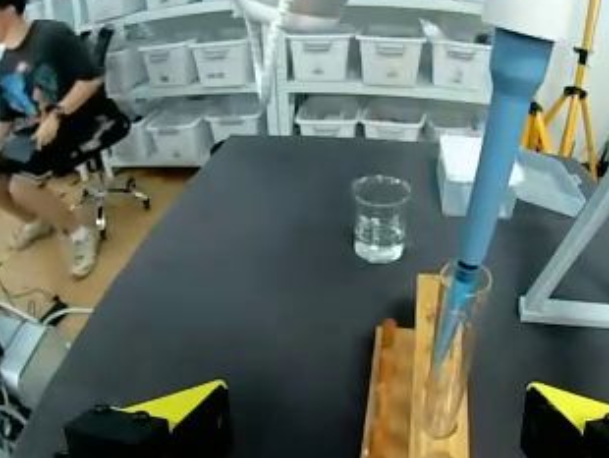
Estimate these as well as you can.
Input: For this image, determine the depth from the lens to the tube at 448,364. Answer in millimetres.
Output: roughly 172 millimetres
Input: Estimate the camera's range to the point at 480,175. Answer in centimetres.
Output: roughly 12 centimetres
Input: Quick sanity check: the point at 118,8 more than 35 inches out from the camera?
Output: yes
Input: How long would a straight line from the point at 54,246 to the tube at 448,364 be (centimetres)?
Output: roughly 220 centimetres
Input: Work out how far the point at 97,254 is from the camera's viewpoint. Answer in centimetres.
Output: roughly 180 centimetres
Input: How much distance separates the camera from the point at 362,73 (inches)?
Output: roughly 71 inches
